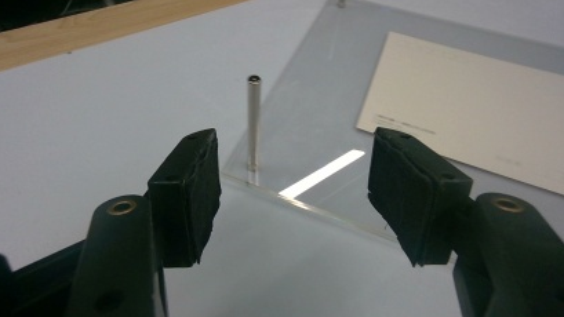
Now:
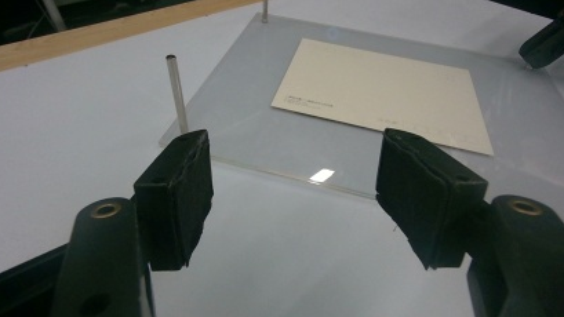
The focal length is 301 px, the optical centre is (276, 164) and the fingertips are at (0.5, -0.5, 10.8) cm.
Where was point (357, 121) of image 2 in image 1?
[467, 158]
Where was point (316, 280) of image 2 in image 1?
out of view
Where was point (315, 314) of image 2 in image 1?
out of view
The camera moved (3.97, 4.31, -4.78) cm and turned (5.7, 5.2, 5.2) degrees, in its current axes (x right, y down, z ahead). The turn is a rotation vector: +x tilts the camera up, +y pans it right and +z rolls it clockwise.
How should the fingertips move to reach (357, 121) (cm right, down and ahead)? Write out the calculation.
Match in image 1: (467, 158)
Lens distortion: small
With the camera's turn undone = (467, 158) rotated by (-5.7, -5.2, -5.2) degrees = (431, 172)
Shift in x = 431 − 357 = 74 px
Pixels from centre = 431 − 276 = 155 px
Depth = (focal length × move right − pixels from centre × move ahead) ÷ shift = (301 × 3.97 − 155 × (-4.78)) ÷ 74 = (1194.97 − (-740.9)) ÷ 74 = 1935.87 ÷ 74 = 26.2 cm
Right of the camera = (x − centre x) × depth ÷ focal length = (357 − 276) × 26.2 ÷ 301 = 7.1 cm
Down from the camera = (y − centre y) × depth ÷ focal length = (121 − 164) × 26.2 ÷ 301 = -3.7 cm
From the fingertips = (right, down, depth) − fingertips = (7.1, -3.7, 26.2) − (0.5, -0.5, 10.8) = (6.6, -3.2, 15.4) cm
Between the fingers? no
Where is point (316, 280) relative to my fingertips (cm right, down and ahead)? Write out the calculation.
Match in image 1: out of view, so can't triangulate
Depth by eye ≈ 16.8 cm
Right of the camera = (x − centre x) × depth ÷ focal length = (316 − 276) × 16.8 ÷ 301 = 2.2 cm
Down from the camera = (y − centre y) × depth ÷ focal length = (280 − 164) × 16.8 ÷ 301 = 6.5 cm
From the fingertips = (right, down, depth) − fingertips = (2.2, 6.5, 16.8) − (0.5, -0.5, 10.8) = (1.7, 7.0, 6.0) cm
Between the fingers? no
